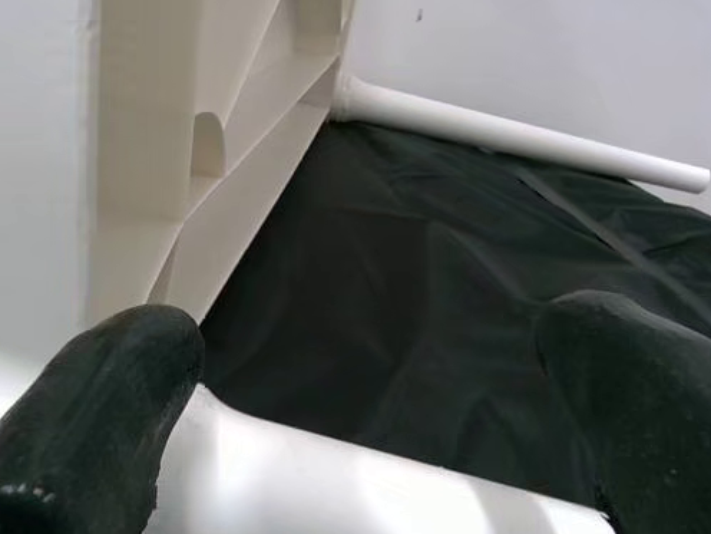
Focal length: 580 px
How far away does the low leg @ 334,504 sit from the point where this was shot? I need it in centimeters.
12.5 cm
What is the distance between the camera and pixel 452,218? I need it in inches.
13.1 in
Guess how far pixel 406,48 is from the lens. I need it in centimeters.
53.4 cm
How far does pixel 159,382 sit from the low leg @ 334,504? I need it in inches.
2.4 in
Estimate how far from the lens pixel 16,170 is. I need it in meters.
0.096 m
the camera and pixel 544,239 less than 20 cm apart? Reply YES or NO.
NO
